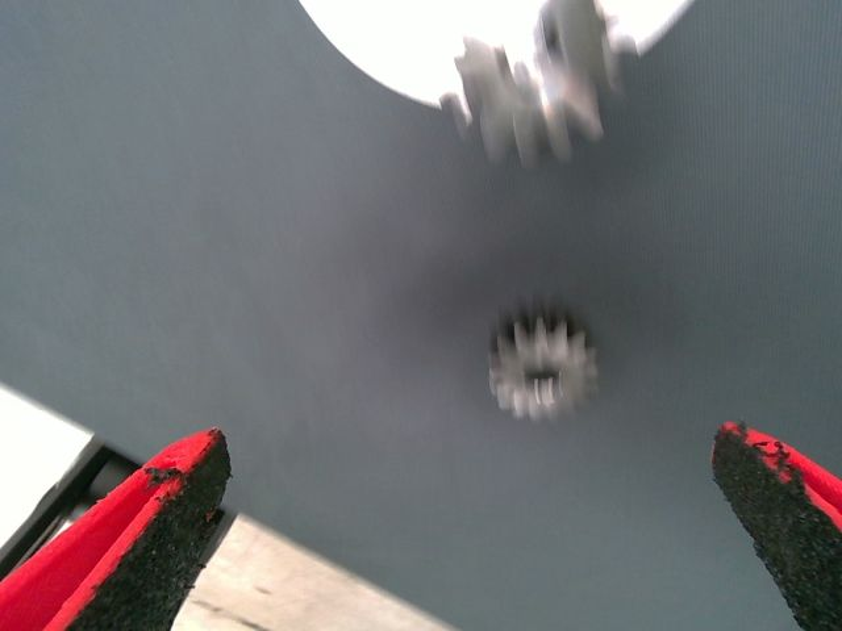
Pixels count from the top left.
What's the actual width across the smaller gear seen at column 542, row 373? Answer in a sentence. The width across the smaller gear seen at column 542, row 373 works out to 4.4 centimetres.
